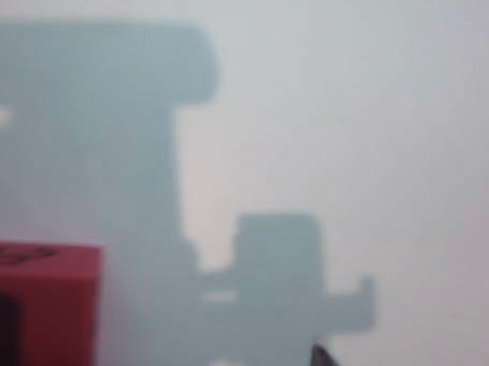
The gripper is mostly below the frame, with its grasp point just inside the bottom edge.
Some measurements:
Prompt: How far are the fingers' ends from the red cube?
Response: 4.1 centimeters.

